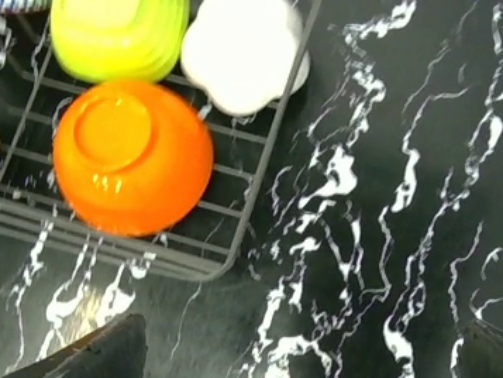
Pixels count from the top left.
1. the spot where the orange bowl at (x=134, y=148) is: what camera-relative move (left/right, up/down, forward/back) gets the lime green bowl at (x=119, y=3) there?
right by 0.7 inches, down by 4.2 inches and back by 0.9 inches
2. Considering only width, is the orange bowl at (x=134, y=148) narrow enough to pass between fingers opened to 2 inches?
nope
